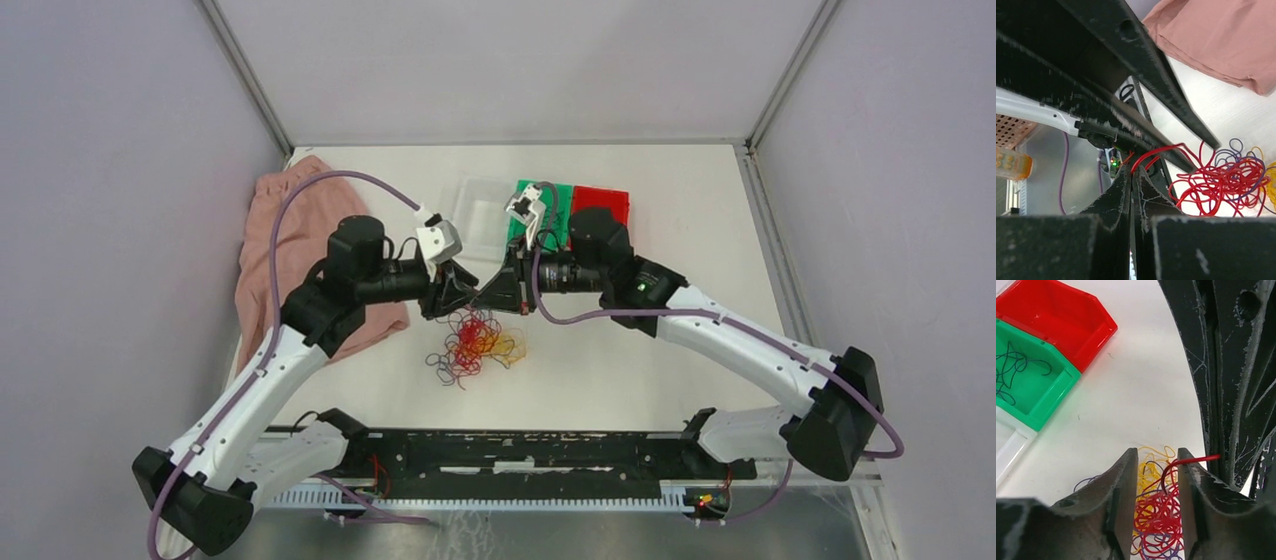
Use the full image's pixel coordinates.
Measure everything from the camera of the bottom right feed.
[INFO] fingertips → the green bin @ <1046, 405>: 11.9 inches.
